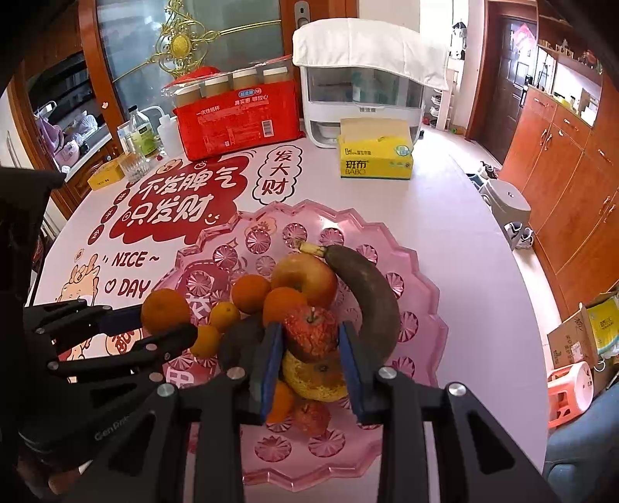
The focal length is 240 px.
Q1. From one position equally far from both, which of the small red fruit at (310, 327) or the yellow tissue box at (375, 147) would only fit entirely in the frame at a wider zoom?
A: the yellow tissue box B: the small red fruit
A1. A

Q2. If each had a box made to fit it snugly and you swapped their boxes, which would rattle around loosely, the yellow tissue box at (375, 147) or the small red fruit at (310, 327)?
A: the small red fruit B: the yellow tissue box
A2. A

